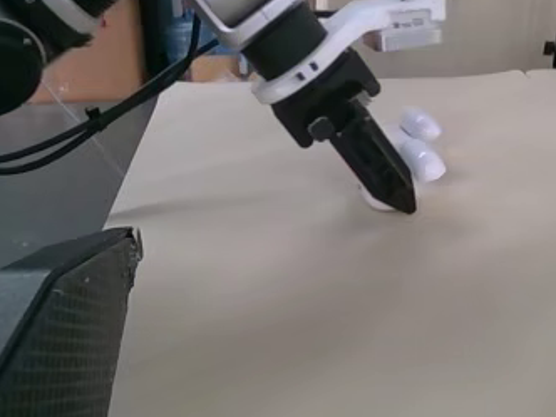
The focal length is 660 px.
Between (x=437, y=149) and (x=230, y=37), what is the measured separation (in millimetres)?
235

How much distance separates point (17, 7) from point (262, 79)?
0.430 ft

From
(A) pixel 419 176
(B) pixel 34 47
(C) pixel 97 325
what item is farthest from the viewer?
(A) pixel 419 176

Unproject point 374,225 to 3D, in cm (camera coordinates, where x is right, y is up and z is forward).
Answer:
(6.1, -1.0, 41.5)

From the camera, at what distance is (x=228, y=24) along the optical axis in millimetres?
355

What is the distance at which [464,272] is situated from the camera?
0.359 meters

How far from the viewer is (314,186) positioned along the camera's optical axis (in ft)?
1.544

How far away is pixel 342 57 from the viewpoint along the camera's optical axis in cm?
37.0

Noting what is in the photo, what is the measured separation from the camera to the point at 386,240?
1.296ft

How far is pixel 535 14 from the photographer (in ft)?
3.383

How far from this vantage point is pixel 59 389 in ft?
0.241

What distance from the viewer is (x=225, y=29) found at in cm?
35.6

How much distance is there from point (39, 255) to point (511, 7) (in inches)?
42.34

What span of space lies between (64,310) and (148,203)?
15.17 inches

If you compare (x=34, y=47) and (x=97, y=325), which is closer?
(x=97, y=325)

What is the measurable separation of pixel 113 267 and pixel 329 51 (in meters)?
0.289

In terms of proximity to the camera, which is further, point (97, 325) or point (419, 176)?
point (419, 176)

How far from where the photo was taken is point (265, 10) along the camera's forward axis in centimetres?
35.3

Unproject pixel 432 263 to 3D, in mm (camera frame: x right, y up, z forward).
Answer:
(87, -31, 368)

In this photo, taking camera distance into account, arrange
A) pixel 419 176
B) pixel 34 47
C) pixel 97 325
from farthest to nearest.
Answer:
pixel 419 176, pixel 34 47, pixel 97 325

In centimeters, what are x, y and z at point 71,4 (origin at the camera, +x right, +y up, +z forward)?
(-10.7, 10.7, 35.5)

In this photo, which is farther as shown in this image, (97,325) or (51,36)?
(51,36)
